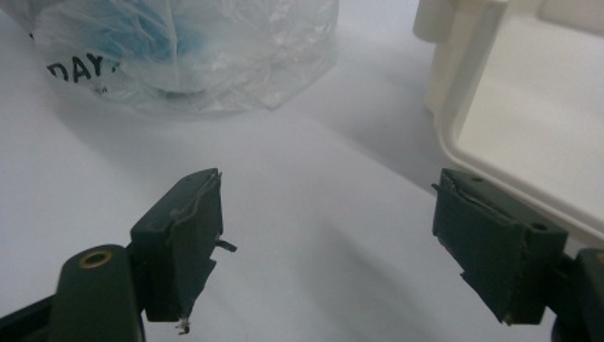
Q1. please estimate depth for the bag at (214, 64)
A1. roughly 17.9 centimeters

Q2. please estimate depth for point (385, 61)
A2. roughly 22.8 centimeters

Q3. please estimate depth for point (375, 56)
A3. roughly 23.3 centimeters

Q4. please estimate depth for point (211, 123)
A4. roughly 19.4 centimeters

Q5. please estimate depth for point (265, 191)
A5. roughly 16.4 centimeters

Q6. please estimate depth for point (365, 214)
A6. roughly 15.4 centimeters

